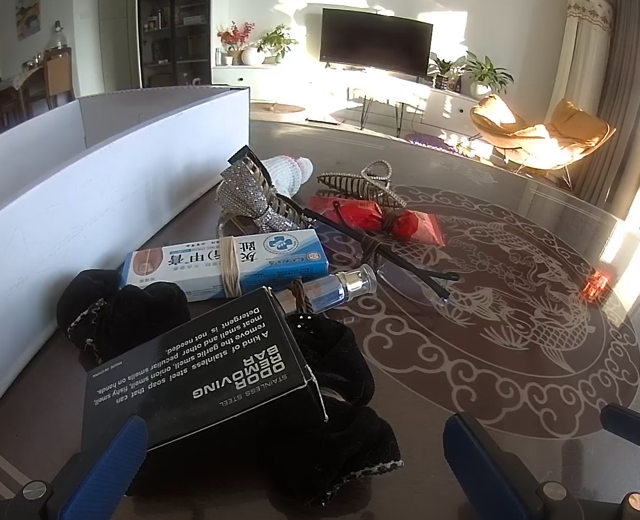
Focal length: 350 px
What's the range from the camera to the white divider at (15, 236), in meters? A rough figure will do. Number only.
0.15
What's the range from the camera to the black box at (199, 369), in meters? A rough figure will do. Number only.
0.13
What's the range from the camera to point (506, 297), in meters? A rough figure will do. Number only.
0.27
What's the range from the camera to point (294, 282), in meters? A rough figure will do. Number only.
0.22
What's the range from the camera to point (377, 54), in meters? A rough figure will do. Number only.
2.56
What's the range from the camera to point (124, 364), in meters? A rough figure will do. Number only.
0.14
